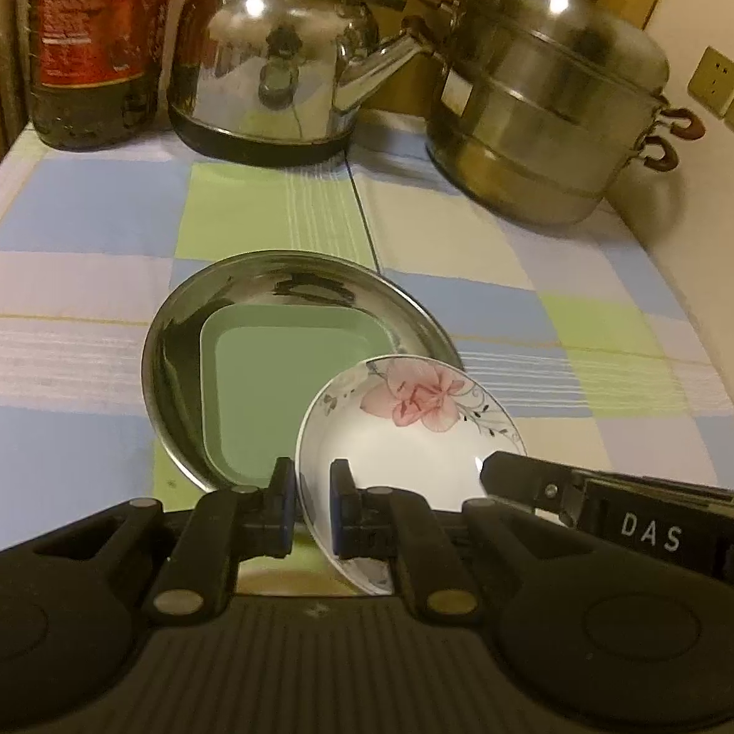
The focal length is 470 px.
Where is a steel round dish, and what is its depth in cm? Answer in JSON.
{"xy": [270, 276], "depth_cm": 33.6}
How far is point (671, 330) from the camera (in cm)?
46.7
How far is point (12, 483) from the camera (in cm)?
22.9
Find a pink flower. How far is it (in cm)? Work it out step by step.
Position in the image: (416, 389)
Endpoints: (407, 425), (419, 360)
Size in pixels = √((419 − 407)² + (425 − 360)²) = 66 px
Real size ≈ 2.8 cm
Depth = focal length × real size ÷ size in pixels = 470 × 2.8 ÷ 66 = 19.9 cm
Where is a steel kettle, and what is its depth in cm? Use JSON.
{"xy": [281, 50], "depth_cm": 38.5}
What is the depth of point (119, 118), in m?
0.42
